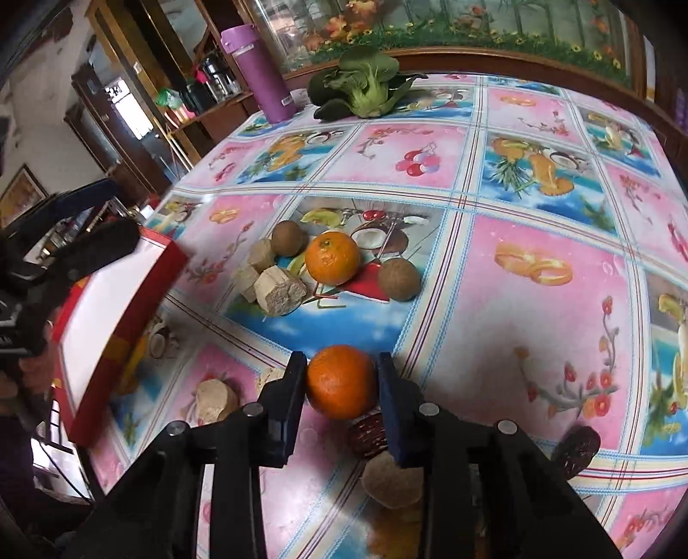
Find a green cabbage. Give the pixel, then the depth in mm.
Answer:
[366, 86], 255 mm

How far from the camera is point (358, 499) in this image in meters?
0.094

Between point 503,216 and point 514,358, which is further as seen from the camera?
point 503,216

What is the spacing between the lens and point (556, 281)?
0.384 feet

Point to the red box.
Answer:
[125, 310]

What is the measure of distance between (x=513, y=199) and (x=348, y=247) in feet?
0.426

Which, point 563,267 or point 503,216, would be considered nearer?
point 563,267

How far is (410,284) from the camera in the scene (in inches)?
5.20

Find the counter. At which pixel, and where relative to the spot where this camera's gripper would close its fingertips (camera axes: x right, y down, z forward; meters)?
[538,327], offset (0.102, -0.017, -0.020)

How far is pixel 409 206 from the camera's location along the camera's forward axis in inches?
7.16

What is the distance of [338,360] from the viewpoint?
106 millimetres

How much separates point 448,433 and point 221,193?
0.344 meters

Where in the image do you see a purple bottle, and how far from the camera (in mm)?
[260, 73], 329 mm

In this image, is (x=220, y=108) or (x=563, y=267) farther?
(x=220, y=108)

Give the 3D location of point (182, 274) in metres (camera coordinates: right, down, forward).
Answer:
(-0.158, -0.016, 0.231)

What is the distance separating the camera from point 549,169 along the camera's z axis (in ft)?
0.533

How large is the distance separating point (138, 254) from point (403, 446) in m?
0.384

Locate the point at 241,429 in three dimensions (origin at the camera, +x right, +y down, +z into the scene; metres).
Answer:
(-0.030, 0.041, 0.067)

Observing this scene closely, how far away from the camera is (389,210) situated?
0.606 ft

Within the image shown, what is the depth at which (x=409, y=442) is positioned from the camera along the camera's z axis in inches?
2.66

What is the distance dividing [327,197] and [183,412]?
0.203 metres
